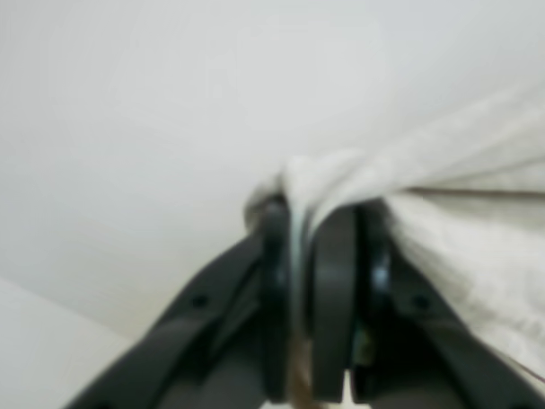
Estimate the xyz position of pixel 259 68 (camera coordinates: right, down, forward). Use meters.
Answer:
(-0.012, -0.139, 0.527)

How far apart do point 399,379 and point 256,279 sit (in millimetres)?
33

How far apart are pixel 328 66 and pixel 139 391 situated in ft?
1.638

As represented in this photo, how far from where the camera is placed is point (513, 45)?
1.703ft

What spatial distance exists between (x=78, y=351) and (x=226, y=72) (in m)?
0.460

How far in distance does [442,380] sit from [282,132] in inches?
20.65

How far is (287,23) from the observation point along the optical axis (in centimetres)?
49.8

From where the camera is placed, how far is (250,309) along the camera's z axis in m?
0.088

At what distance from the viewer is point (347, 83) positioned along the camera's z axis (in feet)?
1.777

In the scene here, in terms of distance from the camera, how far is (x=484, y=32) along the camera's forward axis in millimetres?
509

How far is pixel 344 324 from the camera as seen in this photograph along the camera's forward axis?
0.303 ft

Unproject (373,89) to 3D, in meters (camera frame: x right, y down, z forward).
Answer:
(0.114, -0.126, 0.548)

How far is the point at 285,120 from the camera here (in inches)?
22.45

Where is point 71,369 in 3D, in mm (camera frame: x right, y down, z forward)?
(-281, 234, 694)

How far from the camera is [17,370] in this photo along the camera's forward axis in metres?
0.645

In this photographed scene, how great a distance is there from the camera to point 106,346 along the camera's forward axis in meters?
0.762

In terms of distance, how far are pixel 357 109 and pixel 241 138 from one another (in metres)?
0.139
